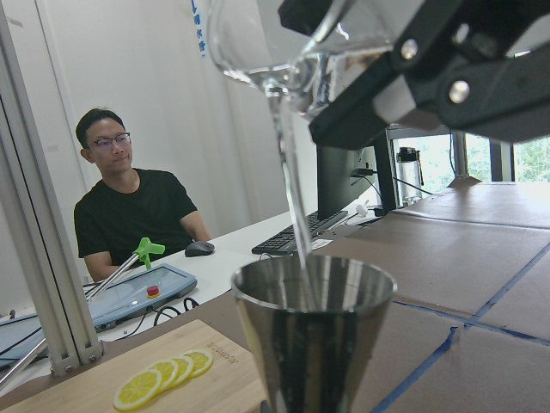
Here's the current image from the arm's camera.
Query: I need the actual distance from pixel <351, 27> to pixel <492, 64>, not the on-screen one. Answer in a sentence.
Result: The 3D distance between pixel <351, 27> and pixel <492, 64> comes to 49 mm.
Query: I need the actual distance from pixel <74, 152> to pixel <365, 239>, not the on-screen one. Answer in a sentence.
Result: The 3D distance between pixel <74, 152> and pixel <365, 239> comes to 2019 mm.
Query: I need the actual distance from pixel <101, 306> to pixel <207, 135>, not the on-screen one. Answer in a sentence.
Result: The 3D distance between pixel <101, 306> and pixel <207, 135> comes to 1999 mm.
